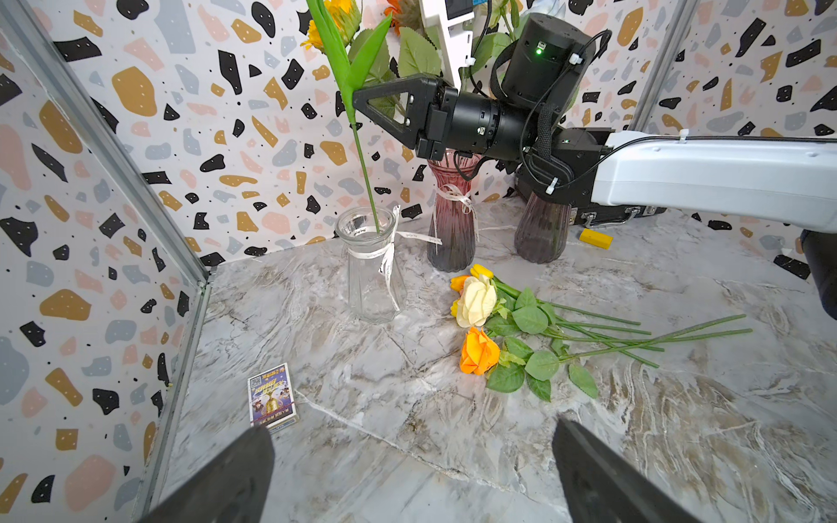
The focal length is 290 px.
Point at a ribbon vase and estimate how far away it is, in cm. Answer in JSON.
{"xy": [454, 229], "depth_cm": 54.1}
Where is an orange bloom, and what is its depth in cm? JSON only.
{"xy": [481, 351], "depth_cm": 44.0}
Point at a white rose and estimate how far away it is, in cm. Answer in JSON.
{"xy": [475, 306], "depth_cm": 46.7}
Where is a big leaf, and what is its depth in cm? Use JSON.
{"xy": [507, 378], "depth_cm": 44.4}
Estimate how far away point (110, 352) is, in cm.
44.6
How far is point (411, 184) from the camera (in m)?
0.731
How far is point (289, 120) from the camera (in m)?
0.550
